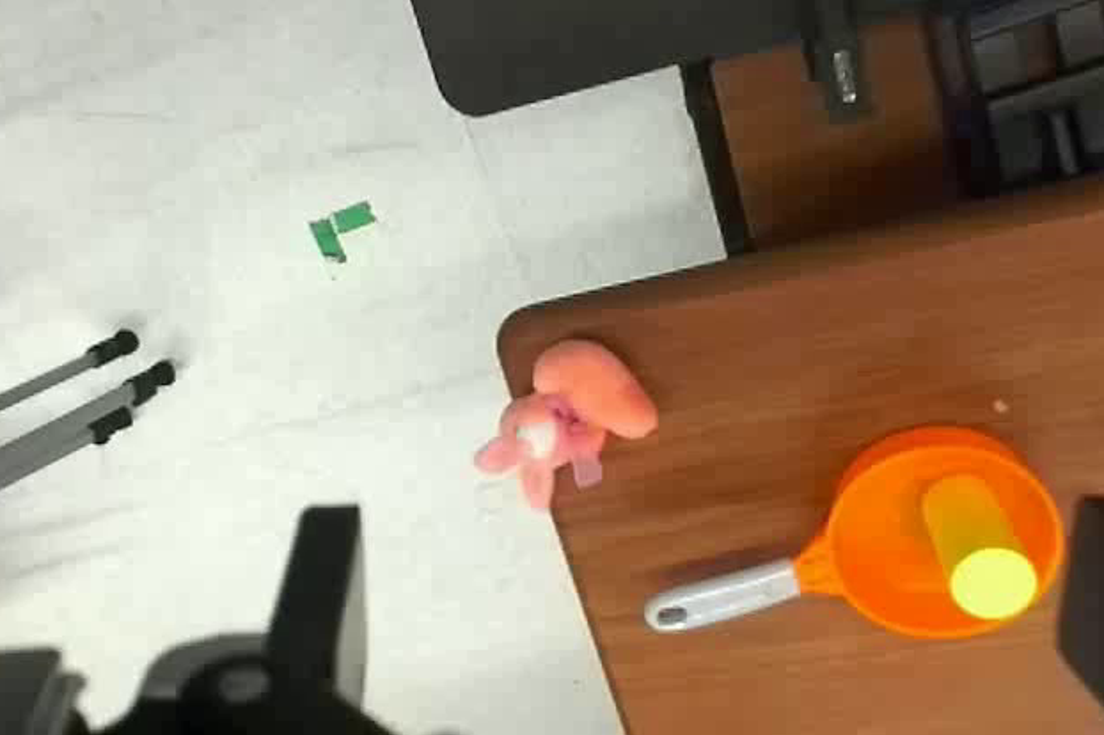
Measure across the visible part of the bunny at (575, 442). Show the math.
Real size ≈ 4.6 cm
Edge pixels: (530, 390), (600, 471)
Apparent size = √((600 - 530)² + (471 - 390)²) = 107 px
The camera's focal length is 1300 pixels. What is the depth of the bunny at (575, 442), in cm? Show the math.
Distance = focal length × real size / apparent size = 1300 × 4.6 / 107 = 55.9 cm
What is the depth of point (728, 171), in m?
1.155
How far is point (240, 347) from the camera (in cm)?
148.7
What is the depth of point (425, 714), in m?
1.708
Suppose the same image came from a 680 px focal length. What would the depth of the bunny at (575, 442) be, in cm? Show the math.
Distance = focal length × real size / apparent size = 680 × 4.6 / 107 = 29.2 cm
